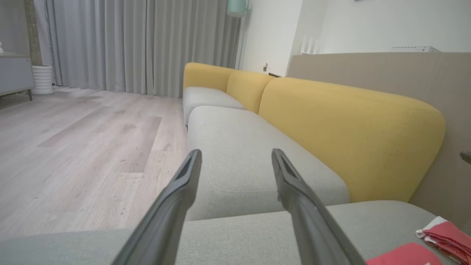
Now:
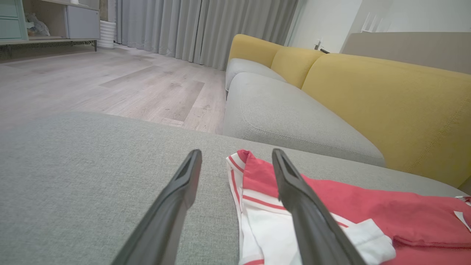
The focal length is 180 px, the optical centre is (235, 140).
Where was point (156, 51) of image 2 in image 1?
[104, 88]
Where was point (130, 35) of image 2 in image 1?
[71, 75]
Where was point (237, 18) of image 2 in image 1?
[185, 46]
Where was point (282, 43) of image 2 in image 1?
[233, 65]
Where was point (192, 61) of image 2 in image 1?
[145, 93]
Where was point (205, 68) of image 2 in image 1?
[160, 98]
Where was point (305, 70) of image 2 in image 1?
[259, 95]
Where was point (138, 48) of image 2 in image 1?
[83, 87]
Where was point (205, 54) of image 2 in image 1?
[158, 84]
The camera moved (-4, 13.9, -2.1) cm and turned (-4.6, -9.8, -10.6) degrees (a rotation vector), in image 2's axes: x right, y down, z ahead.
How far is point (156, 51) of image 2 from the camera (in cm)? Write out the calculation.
Same point in image 1: (104, 88)
Lens distortion: small
Corrected for the turn = (104, 88) rotated by (4.6, 9.8, 10.6) degrees = (155, 59)
Parallax in y = 59 - 51 = 8 px, too small to triangulate
Estimated depth: about 321.6 cm
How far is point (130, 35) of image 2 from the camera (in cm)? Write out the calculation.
Same point in image 1: (71, 75)
Lens distortion: too large to triangulate
Estimated depth: about 306.3 cm
